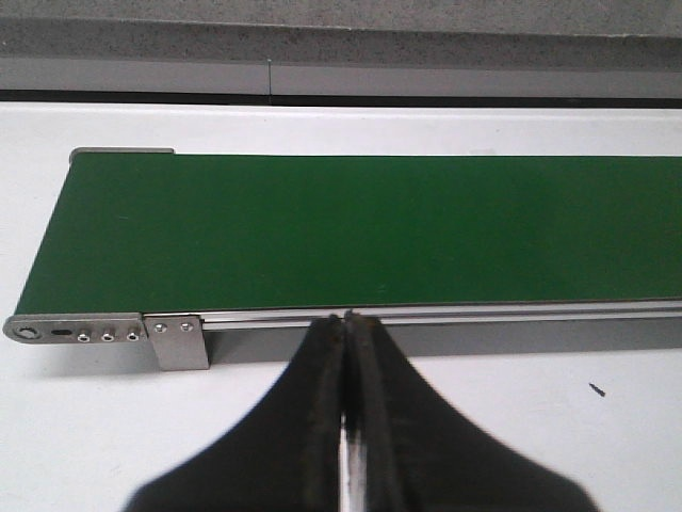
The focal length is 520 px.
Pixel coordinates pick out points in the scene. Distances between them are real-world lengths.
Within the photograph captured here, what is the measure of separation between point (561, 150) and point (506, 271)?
0.263 metres

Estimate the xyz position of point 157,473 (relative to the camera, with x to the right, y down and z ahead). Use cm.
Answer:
(-11.4, 14.9, 32.6)

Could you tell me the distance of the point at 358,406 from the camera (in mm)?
92

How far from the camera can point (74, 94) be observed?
562 millimetres

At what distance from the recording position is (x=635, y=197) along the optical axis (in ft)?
1.385

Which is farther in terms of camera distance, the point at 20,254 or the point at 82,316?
the point at 20,254

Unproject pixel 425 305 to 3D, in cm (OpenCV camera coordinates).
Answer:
(5.5, 4.8, 34.4)

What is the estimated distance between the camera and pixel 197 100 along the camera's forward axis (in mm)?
581

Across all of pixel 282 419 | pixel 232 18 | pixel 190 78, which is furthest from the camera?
pixel 190 78

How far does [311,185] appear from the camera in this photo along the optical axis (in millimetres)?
409

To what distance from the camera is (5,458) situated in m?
0.325

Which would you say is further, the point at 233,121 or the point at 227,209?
the point at 233,121

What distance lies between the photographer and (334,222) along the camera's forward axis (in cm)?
38.5

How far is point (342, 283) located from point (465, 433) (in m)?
0.278

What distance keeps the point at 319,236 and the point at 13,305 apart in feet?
0.780

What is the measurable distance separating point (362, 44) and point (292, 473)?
525 mm

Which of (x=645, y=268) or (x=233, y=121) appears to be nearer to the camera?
(x=645, y=268)

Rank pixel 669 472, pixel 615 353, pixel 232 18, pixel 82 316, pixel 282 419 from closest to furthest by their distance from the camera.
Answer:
pixel 282 419
pixel 82 316
pixel 669 472
pixel 615 353
pixel 232 18

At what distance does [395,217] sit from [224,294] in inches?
5.48

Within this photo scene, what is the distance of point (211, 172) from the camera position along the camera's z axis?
0.410 metres

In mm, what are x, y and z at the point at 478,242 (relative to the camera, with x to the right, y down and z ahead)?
(100, 8, 381)

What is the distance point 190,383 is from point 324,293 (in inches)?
4.63

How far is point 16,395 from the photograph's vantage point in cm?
35.2
